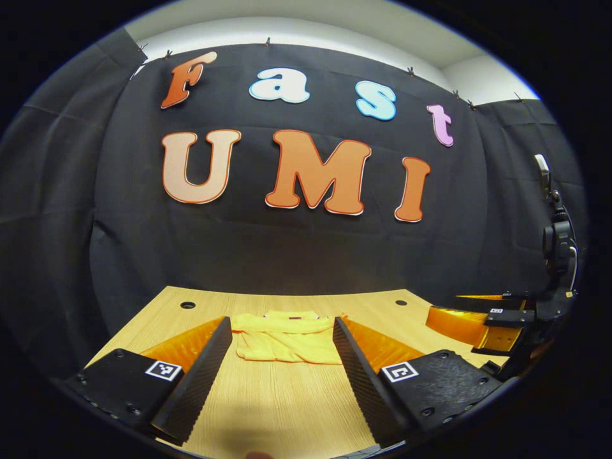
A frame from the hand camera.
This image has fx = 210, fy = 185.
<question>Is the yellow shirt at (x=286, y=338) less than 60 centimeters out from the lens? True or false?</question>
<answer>true</answer>
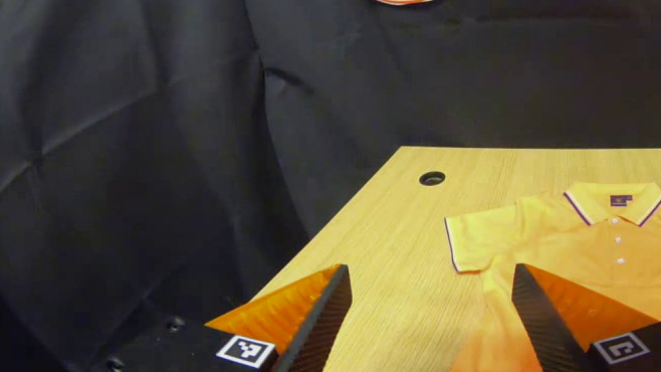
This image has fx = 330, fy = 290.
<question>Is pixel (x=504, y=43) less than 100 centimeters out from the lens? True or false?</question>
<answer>true</answer>
